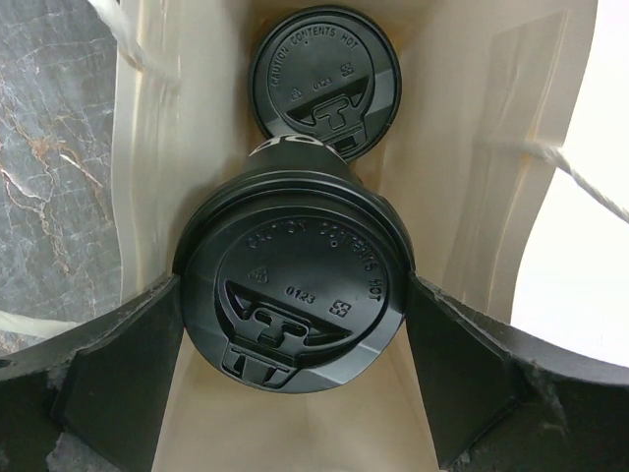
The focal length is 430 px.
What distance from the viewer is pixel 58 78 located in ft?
0.877

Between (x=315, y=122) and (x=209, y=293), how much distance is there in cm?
13.1

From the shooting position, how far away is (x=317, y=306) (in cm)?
14.8

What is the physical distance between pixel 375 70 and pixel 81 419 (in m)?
0.209

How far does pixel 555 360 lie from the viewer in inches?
3.07

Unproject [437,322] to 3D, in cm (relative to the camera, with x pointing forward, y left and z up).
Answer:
(11.5, -3.3, -2.3)

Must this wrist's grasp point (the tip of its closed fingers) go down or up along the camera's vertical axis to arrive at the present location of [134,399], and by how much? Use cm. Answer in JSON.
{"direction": "down", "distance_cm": 2.2}

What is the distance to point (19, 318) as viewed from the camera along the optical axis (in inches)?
11.46

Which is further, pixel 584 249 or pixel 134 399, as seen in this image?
pixel 584 249

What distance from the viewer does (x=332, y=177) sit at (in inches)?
5.46

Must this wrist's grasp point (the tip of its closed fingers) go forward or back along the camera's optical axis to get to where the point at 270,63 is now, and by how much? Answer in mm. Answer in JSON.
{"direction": "forward", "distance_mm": 77}

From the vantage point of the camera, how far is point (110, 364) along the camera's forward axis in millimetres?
88

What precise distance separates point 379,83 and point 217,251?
14.4 centimetres

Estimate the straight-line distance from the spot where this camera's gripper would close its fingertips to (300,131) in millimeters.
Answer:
117

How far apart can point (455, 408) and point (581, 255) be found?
56.7 centimetres

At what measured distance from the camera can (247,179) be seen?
13.9cm

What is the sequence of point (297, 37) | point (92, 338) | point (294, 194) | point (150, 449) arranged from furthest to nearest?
point (297, 37) > point (294, 194) > point (150, 449) > point (92, 338)

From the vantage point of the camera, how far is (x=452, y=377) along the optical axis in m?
0.104

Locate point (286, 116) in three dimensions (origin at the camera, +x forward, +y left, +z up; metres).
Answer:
(0.236, 0.016, 0.066)

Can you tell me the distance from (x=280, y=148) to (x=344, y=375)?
9.5 centimetres

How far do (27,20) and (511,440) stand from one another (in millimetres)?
318

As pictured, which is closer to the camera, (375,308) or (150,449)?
(150,449)

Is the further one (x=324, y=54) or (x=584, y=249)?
(x=584, y=249)

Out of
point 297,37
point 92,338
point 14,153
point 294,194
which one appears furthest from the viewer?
point 14,153

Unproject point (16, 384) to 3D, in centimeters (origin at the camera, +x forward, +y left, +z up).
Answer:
(5.9, 4.3, -2.1)

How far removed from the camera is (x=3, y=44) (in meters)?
0.245

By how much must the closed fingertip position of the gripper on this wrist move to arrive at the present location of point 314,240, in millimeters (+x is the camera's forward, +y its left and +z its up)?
(-10, -7, 16)
